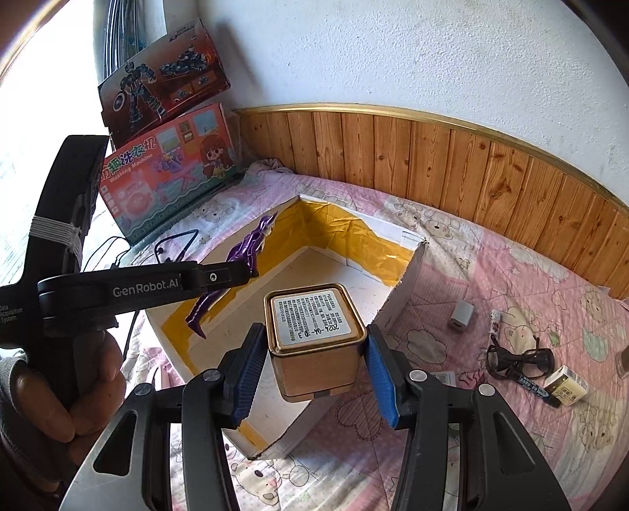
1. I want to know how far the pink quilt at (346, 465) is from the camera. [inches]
About 8.1 inches
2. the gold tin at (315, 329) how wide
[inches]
About 1.8 inches
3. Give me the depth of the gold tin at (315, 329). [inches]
About 4.4 inches
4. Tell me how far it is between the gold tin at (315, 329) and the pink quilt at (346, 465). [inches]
About 8.7 inches
